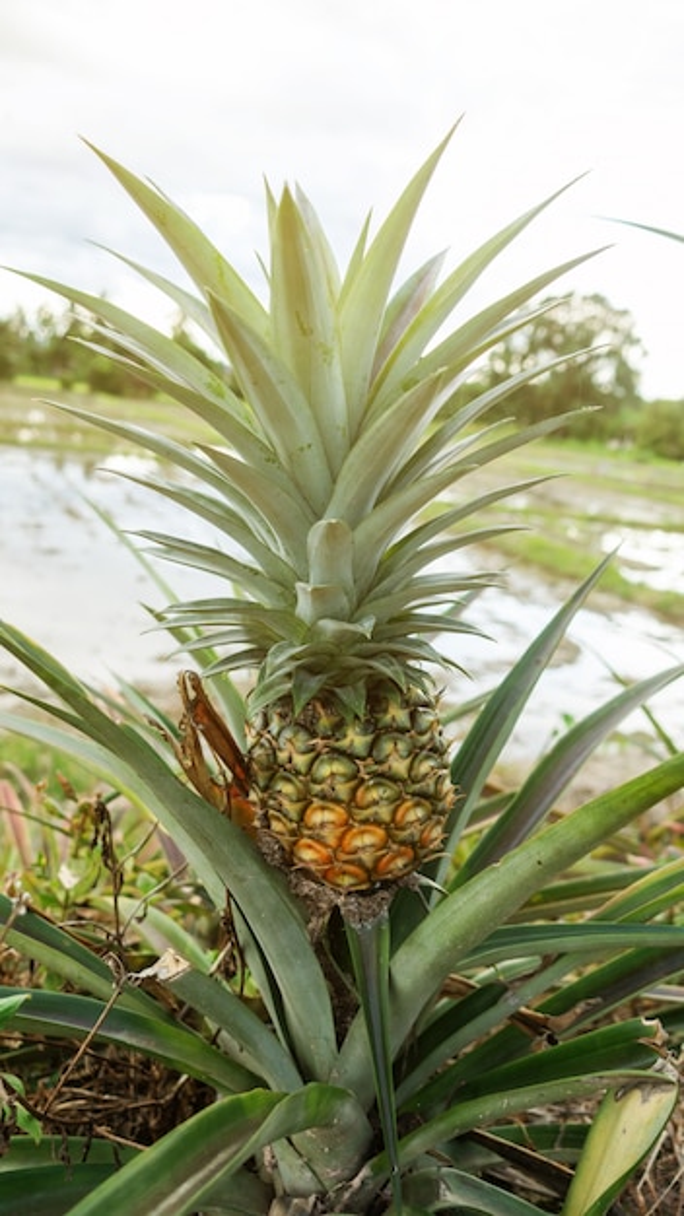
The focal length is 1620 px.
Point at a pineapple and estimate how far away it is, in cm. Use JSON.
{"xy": [331, 515], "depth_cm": 77.5}
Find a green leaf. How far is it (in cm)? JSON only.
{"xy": [508, 715], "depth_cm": 90.0}
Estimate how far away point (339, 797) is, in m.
0.758
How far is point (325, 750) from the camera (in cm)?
76.6
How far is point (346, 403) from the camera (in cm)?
78.9
